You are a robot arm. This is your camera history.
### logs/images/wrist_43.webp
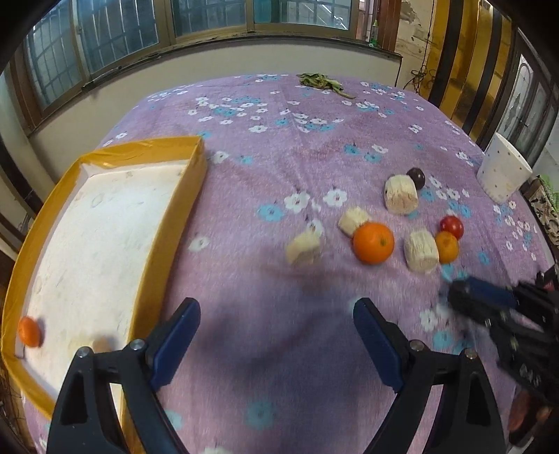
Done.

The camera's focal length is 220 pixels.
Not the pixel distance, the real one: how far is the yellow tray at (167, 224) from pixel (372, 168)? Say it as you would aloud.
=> Twenty-three centimetres.
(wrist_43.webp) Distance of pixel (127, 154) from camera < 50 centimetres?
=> Yes.
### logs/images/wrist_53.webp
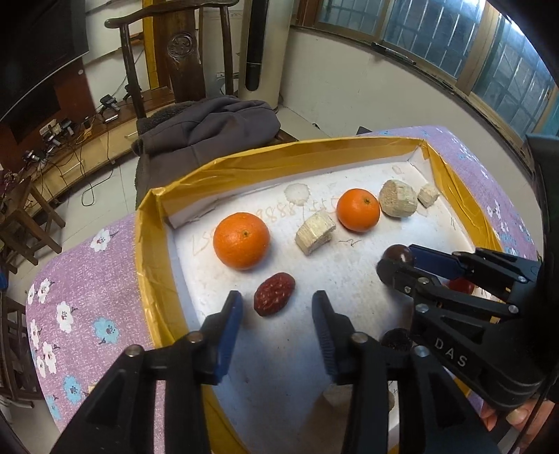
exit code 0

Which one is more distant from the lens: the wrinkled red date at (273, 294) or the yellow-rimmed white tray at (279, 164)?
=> The yellow-rimmed white tray.
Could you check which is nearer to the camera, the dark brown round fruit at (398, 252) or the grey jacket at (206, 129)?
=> The dark brown round fruit.
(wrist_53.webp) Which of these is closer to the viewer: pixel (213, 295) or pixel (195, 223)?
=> Pixel (213, 295).
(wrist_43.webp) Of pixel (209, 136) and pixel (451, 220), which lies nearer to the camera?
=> Pixel (451, 220).
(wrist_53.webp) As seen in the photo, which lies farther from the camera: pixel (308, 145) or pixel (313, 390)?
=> Pixel (308, 145).
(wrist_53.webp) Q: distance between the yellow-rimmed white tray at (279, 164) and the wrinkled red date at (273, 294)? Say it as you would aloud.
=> Ten centimetres.
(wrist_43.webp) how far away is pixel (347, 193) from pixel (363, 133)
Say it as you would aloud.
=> Fifteen centimetres.
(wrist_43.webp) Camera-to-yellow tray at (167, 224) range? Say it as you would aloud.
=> Fifteen centimetres.
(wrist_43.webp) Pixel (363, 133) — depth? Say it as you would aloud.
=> Twenty-nine centimetres.
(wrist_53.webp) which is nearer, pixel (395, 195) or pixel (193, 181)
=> Pixel (193, 181).
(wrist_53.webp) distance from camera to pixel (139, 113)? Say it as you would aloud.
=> Fifty centimetres.
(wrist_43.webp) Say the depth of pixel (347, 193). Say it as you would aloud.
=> Twenty-one centimetres.
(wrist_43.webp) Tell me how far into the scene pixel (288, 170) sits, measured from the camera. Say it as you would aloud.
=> Twenty-three centimetres.
